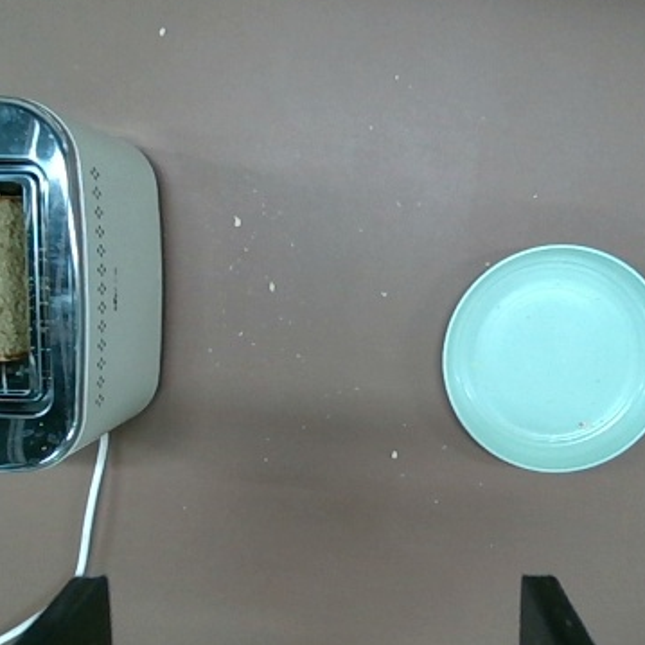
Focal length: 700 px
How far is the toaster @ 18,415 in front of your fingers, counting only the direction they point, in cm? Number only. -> 29.2
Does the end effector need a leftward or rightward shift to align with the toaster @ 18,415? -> left
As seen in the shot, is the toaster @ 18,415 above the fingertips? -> yes
